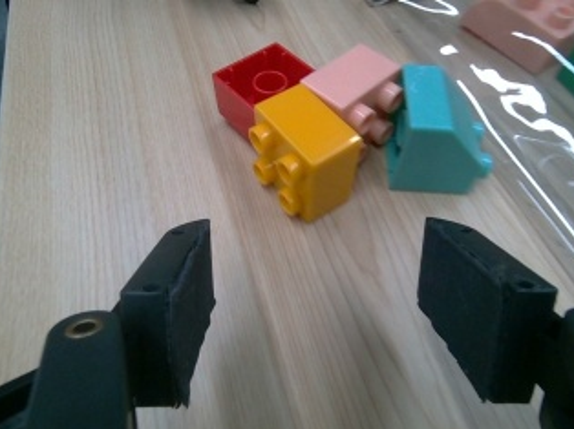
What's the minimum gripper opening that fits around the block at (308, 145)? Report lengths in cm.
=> Something like 4.3cm.
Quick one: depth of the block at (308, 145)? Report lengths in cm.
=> It's roughly 11.7cm from the lens.
